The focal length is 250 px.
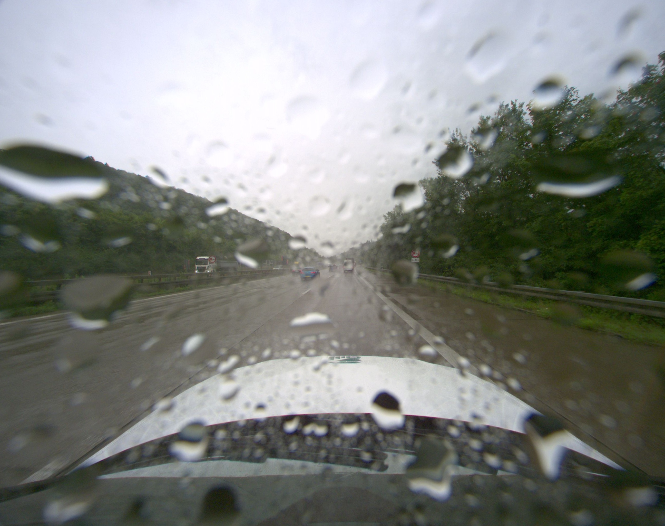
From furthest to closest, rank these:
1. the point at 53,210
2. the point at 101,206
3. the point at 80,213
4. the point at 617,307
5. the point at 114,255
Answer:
the point at 101,206 → the point at 114,255 → the point at 80,213 → the point at 53,210 → the point at 617,307

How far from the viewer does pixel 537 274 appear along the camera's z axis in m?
13.5

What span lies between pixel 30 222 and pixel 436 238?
47.4 metres

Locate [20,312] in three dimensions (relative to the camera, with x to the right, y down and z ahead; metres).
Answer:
(-10.49, 1.66, 8.23)

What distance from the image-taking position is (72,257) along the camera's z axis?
32.2 metres

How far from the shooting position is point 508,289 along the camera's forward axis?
916 centimetres

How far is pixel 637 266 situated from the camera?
7839 millimetres

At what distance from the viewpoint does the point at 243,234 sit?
79.9 feet

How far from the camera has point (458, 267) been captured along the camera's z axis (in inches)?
925

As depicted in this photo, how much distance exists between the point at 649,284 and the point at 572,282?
7.07 ft

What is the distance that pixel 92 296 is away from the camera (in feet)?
37.1

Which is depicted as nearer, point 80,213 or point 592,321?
point 592,321

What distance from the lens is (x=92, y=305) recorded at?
10.4 metres

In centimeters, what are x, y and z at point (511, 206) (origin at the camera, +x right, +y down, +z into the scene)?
(1069, -331, 1525)

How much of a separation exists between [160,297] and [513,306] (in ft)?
52.7

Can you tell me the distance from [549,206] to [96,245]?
179ft

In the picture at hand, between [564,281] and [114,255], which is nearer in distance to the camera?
[564,281]

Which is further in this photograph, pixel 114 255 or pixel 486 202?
pixel 114 255

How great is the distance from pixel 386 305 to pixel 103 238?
49.1 metres

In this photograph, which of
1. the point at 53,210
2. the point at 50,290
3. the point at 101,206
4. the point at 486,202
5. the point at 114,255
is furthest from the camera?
the point at 101,206

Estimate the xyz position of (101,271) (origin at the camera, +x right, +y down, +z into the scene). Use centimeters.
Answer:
(-3366, 135, 3555)

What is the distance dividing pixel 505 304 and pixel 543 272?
7.24 meters

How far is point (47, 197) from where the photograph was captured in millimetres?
33976
